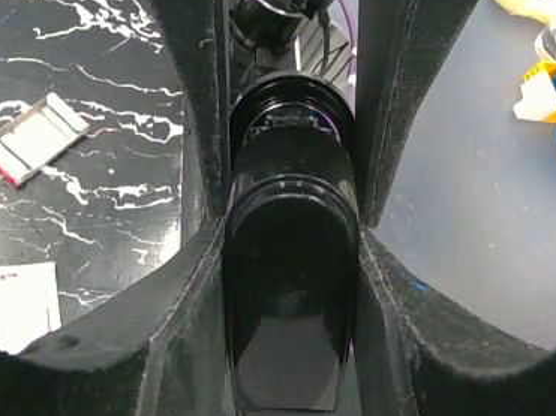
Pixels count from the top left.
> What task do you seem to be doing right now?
The exact task isn't clear from this one view, though it may involve handling items on a surface.
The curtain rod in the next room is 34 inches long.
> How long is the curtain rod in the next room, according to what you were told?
34 inches
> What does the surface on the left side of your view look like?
It is dark with white, marble-like veins.
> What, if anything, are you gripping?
Unclear; something glossy and black is between the jaws
> Depth to the point at (227, 154), please. (Unit: m)
0.144 m
